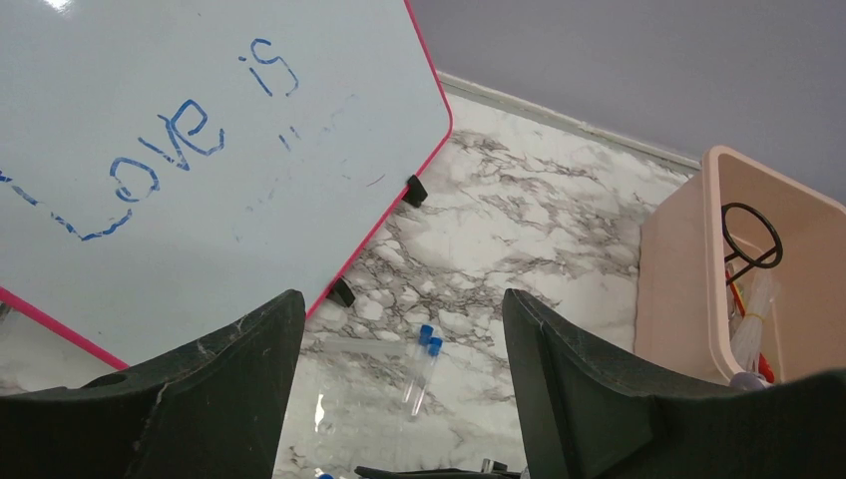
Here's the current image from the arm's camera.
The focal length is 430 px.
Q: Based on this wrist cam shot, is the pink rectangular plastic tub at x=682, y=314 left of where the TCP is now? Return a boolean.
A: false
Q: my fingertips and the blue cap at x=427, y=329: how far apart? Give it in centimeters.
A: 30.4 centimeters
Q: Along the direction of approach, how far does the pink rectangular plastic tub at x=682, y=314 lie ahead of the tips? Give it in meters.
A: 0.144 meters
